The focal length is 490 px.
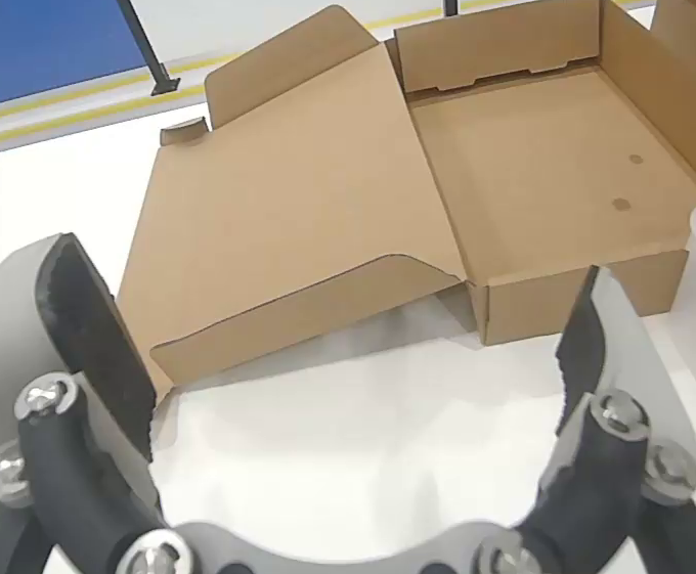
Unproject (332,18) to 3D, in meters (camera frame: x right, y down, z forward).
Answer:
(-0.015, -0.260, 0.452)

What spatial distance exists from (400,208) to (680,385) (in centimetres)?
19.6

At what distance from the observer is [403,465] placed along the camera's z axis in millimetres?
290

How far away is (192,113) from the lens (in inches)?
22.23

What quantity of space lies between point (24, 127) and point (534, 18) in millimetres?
2720

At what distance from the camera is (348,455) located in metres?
0.298

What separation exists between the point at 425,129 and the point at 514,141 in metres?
0.085

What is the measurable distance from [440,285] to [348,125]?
19.4 cm

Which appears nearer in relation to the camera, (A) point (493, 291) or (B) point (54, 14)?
(A) point (493, 291)

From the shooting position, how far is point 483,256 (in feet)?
1.194

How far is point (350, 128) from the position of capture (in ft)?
1.312

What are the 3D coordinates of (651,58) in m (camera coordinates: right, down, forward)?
(0.260, -0.194, 0.399)

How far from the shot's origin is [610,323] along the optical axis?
10.4 cm

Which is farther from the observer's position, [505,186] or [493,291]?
[505,186]

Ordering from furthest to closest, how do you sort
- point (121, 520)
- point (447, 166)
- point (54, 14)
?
point (54, 14) → point (447, 166) → point (121, 520)

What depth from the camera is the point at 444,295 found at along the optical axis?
1.160 ft

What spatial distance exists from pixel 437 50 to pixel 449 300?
0.274m

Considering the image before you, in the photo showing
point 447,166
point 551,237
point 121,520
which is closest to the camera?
point 121,520

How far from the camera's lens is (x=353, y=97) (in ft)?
1.396

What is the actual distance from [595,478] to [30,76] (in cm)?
299.5

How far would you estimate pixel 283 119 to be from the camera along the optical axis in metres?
0.459

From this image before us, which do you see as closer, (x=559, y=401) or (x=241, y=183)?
(x=559, y=401)

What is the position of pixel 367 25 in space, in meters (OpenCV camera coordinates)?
(0.101, -1.284, 2.292)
